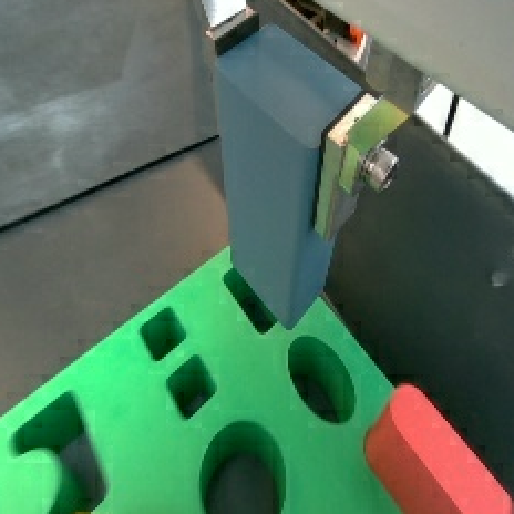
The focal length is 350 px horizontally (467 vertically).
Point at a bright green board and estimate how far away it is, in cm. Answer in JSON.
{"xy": [131, 395], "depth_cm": 23.0}
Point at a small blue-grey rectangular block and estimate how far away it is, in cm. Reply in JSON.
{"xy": [278, 100], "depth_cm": 11.9}
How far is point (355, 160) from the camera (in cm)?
10.6
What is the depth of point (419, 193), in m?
0.256
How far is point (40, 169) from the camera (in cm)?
36.7
